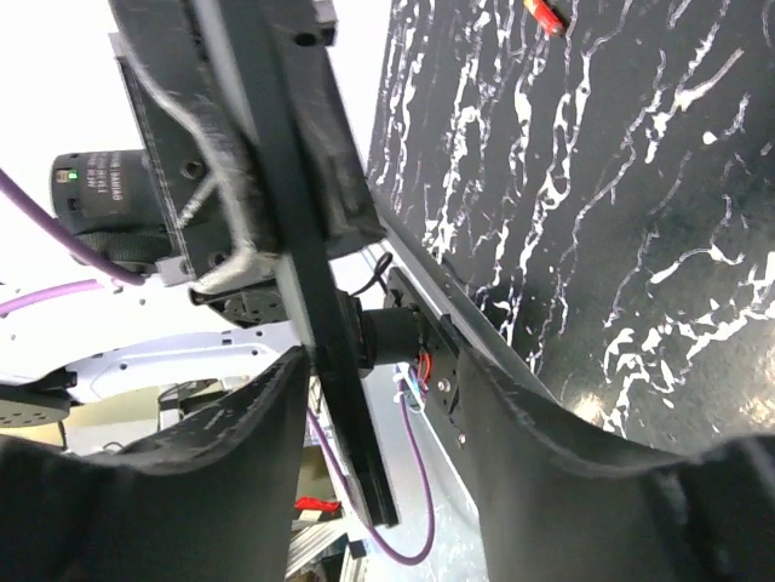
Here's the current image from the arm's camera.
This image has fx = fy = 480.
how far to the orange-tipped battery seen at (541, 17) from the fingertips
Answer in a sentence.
The separation between the fingertips and the orange-tipped battery seen at (541, 17) measures 29.9 centimeters.
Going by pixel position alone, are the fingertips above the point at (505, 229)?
No.
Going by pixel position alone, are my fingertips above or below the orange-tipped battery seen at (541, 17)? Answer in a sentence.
The fingertips appear below the orange-tipped battery seen at (541, 17) in the picture.
